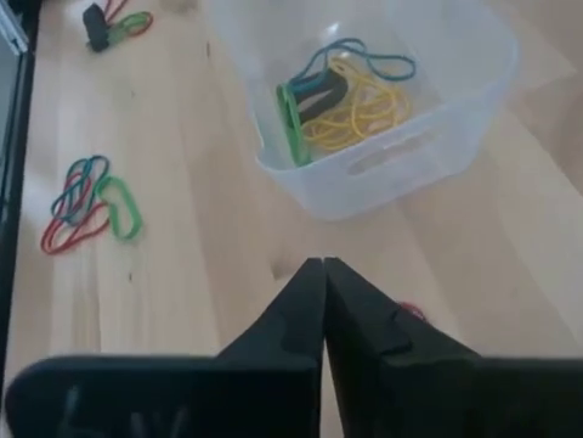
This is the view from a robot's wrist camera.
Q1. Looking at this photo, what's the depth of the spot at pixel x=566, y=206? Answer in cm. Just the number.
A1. 23

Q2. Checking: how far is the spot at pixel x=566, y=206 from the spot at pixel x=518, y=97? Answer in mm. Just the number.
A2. 83

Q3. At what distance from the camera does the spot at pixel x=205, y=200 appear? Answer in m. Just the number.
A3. 0.31

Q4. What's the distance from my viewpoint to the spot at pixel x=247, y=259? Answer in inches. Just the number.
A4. 11

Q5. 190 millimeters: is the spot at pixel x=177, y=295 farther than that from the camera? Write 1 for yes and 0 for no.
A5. 1

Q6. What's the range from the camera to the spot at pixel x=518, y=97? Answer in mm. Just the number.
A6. 264

